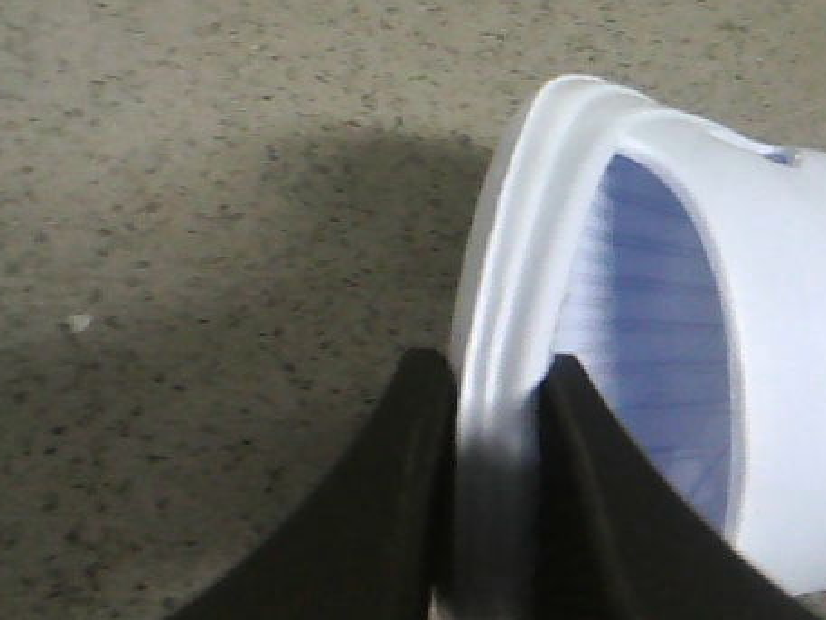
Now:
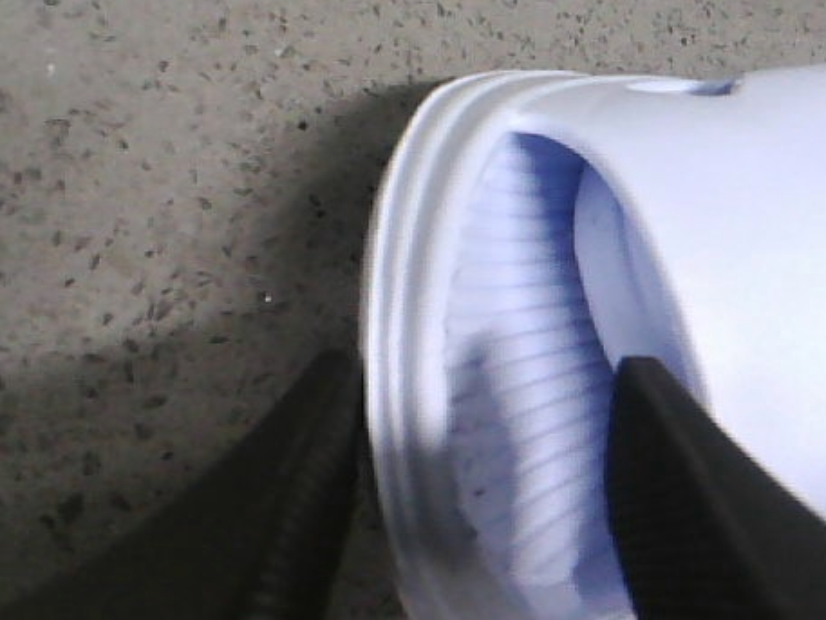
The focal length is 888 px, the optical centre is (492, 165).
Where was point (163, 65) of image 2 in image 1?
[177, 52]
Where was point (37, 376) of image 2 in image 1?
[77, 241]
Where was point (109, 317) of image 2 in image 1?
[126, 210]
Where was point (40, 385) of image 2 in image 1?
[78, 246]
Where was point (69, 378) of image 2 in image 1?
[97, 244]
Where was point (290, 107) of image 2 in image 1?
[265, 85]
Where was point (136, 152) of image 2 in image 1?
[153, 107]
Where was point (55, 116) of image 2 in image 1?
[101, 80]
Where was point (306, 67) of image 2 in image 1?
[280, 59]
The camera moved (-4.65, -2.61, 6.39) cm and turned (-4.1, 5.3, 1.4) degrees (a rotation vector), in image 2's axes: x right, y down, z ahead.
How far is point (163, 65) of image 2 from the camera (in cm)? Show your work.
In image 1: (177, 52)
Lens distortion: small
With the camera's turn undone = (177, 52) rotated by (4.1, -5.3, -1.4) degrees = (73, -10)
Parallax in x = 73 - 163 = -90 px
Pixels from centre = 73 - 492 = -419 px
Depth = (focal length · move right - pixels from centre · move ahead) / parallax = (888 · (-4.65) - (-419) · 6.39) / (-90) = (-4129.2 - (-2677.41)) / (-90) = -1451.79 / (-90) = 16.1 cm
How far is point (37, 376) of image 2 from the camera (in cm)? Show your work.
In image 1: (77, 241)
Lens distortion: small
With the camera's turn undone = (77, 241) rotated by (4.1, -5.3, -1.4) degrees = (-25, 191)
Parallax in y = 191 - 376 = -185 px
Pixels from centre = 191 - 165 = 26 px
Depth = (focal length · move down - pixels from centre · move ahead) / parallax = (888 · (-2.61) - 26 · 6.39) / (-185) = (-2317.68 - 166.14) / (-185) = -2483.82 / (-185) = 13.4 cm
